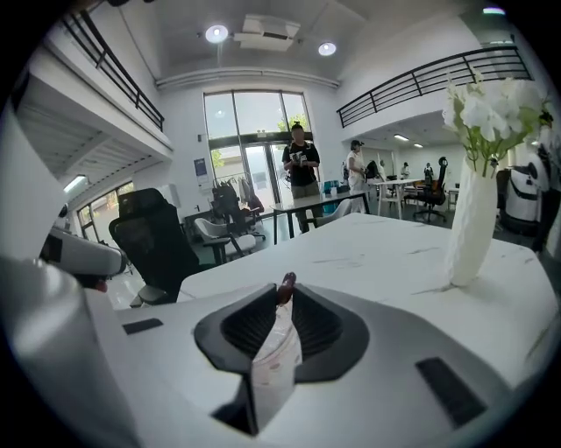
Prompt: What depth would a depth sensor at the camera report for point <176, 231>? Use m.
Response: 0.82 m

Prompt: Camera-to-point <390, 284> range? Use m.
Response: 0.18 m

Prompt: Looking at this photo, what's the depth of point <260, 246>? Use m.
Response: 2.23 m

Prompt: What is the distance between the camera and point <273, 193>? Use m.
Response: 4.06 m

